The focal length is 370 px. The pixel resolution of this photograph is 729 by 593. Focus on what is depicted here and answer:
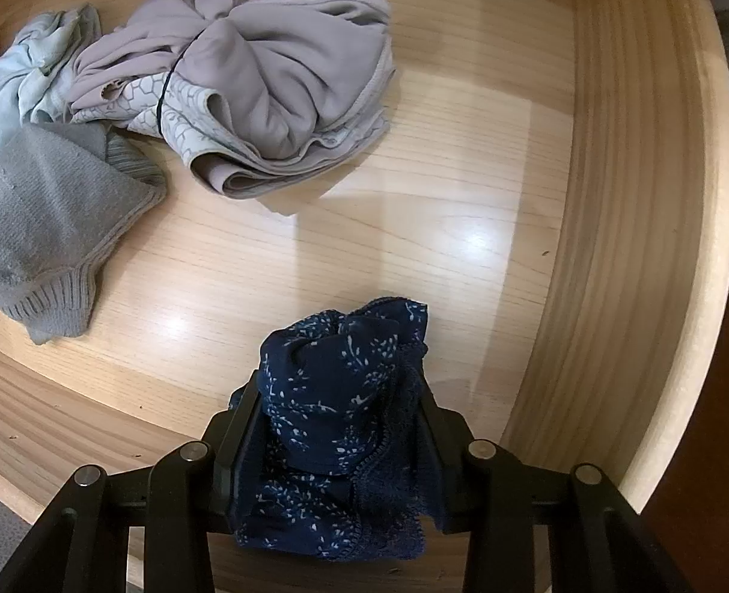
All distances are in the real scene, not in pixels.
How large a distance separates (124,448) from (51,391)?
0.065 metres

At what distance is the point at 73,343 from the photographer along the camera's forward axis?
0.146 metres

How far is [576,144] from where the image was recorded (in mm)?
123

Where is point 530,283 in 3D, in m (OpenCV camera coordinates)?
(0.067, -0.005, 0.137)

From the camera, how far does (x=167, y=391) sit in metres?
0.149

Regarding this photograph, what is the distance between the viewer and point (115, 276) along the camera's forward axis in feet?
0.457

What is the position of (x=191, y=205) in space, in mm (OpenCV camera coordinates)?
(-69, -36, 133)

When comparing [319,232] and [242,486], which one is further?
[319,232]

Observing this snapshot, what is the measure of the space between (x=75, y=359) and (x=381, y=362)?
16.7cm

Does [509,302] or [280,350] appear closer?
[280,350]

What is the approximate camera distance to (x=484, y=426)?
0.497ft

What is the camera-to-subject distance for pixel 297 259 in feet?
0.449

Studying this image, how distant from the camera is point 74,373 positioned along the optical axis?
0.491 feet

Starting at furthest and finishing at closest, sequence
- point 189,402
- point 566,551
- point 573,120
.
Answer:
point 189,402, point 573,120, point 566,551

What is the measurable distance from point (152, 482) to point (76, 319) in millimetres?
124

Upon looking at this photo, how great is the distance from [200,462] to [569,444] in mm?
108

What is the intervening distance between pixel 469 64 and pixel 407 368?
0.378ft

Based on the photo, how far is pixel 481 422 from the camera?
0.151 metres

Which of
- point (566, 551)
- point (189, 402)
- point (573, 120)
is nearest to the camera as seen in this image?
point (566, 551)

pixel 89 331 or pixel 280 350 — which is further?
pixel 89 331

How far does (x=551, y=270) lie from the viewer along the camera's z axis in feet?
0.449

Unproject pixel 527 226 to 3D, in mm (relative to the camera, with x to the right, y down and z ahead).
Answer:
(64, -27, 133)

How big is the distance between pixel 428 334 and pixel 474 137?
78 mm
